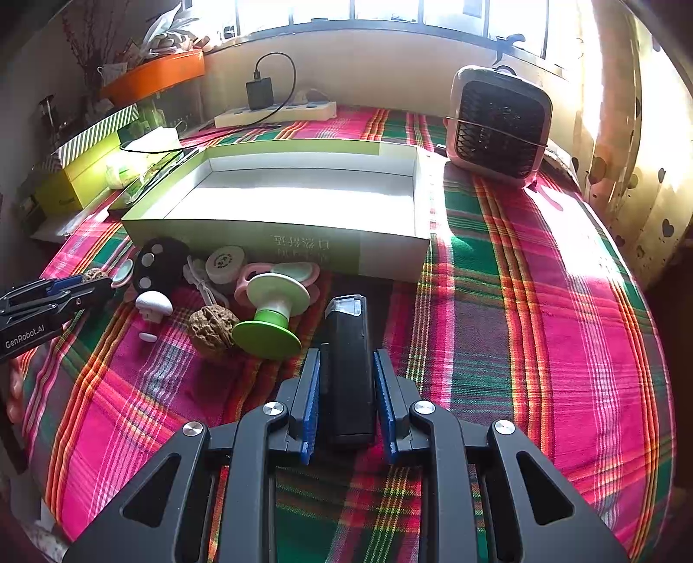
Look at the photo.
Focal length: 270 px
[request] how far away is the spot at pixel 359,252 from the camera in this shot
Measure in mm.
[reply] 151 mm
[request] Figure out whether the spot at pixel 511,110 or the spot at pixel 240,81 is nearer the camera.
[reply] The spot at pixel 511,110
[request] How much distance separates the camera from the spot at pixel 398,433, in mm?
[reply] 70 mm
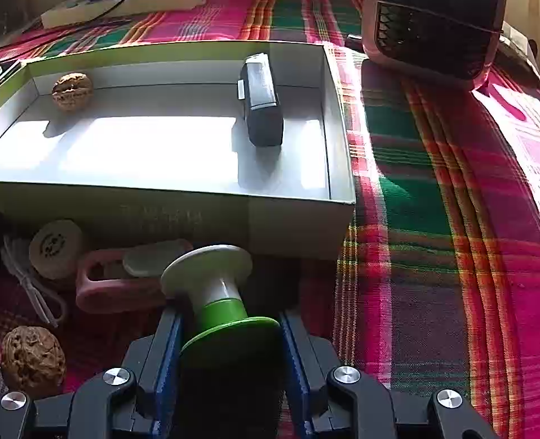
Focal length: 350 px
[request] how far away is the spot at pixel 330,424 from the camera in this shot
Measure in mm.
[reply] 69 mm
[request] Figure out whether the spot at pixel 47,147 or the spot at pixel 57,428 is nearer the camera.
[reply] The spot at pixel 57,428
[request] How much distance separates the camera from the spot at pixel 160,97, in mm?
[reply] 227 mm
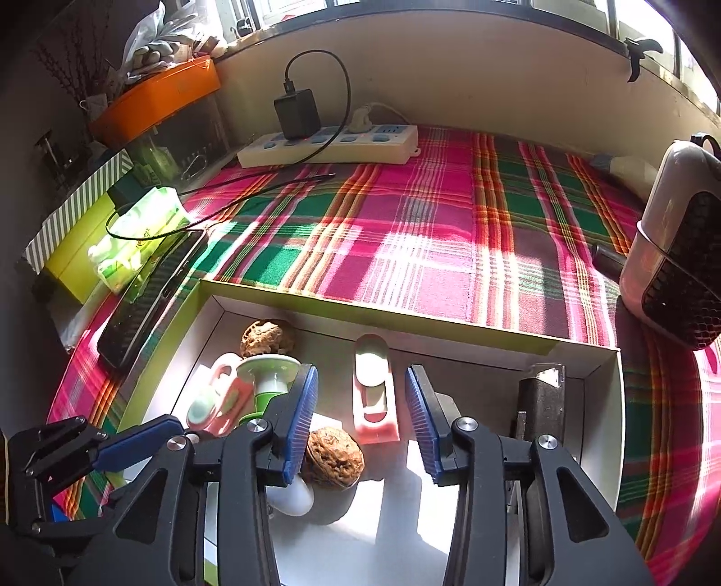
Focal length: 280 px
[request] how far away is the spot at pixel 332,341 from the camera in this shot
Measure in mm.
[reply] 156 mm
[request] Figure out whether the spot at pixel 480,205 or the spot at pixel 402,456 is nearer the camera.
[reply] The spot at pixel 402,456
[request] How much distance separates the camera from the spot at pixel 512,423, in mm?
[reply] 112 mm
